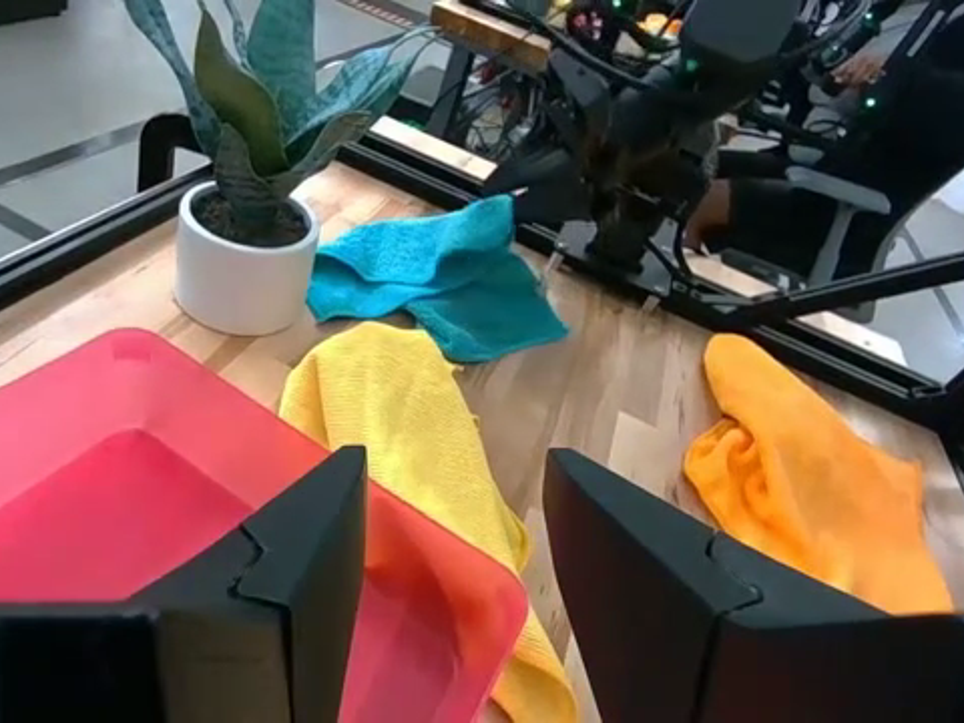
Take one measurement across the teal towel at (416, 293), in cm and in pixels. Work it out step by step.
Actual size ~ 18.5 cm
Opposite edges: (316, 315), (529, 270)
Size in pixels = sqrt((529 - 316)**2 + (315 - 270)**2) = 218 px
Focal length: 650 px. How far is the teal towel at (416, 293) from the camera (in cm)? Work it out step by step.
Depth = focal length * actual size / size in pixels = 650 * 18.5 / 218 = 55.2 cm
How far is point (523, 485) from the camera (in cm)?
44.0
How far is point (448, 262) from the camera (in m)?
0.559
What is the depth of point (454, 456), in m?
0.363
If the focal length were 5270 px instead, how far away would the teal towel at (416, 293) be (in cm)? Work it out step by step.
Depth = focal length * actual size / size in pixels = 5270 * 18.5 / 218 = 447.2 cm
